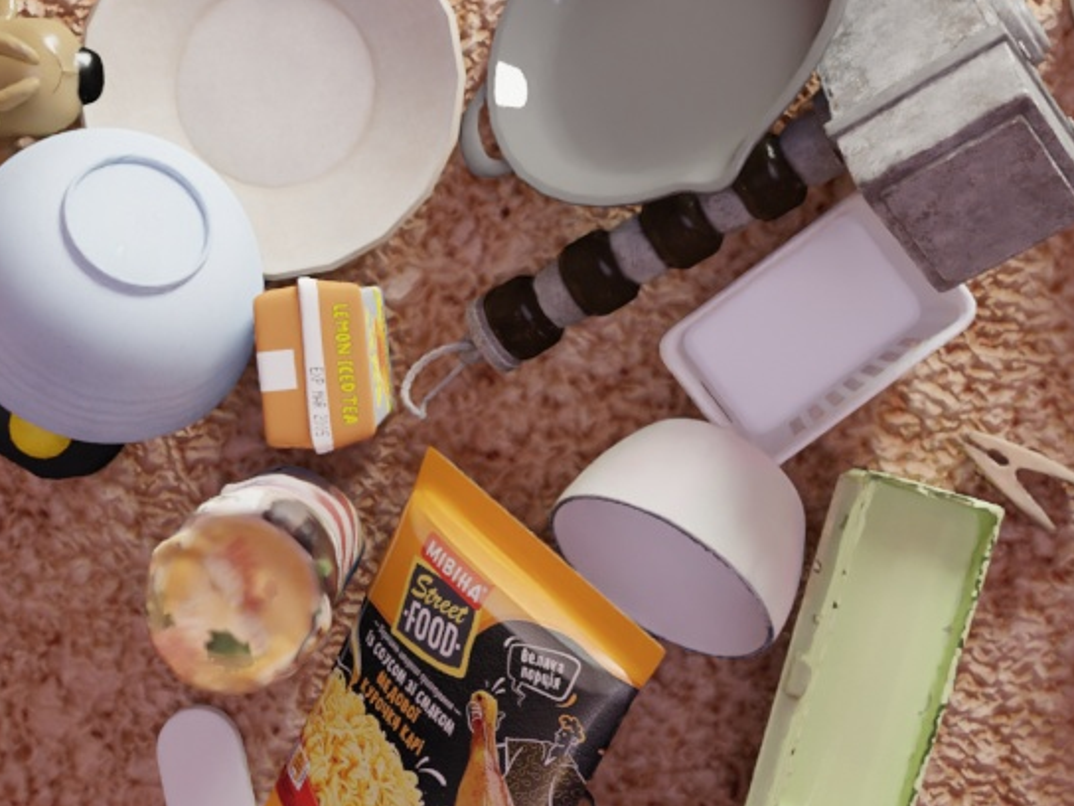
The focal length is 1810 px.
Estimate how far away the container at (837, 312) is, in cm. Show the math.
Edges: (704, 416), (913, 260)
Real size ≈ 12.3 cm
Size in pixels = √((913 - 704)² + (416 - 260)²) = 261 px
Depth = focal length × real size / size in pixels = 1810 × 12.3 / 261 = 85.3 cm
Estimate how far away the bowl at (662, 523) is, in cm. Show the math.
Edges: (583, 469), (780, 632)
Real size ≈ 11.8 cm
Size in pixels = √((780 - 583)² + (632 - 469)²) = 256 px
Depth = focal length × real size / size in pixels = 1810 × 11.8 / 256 = 83.4 cm
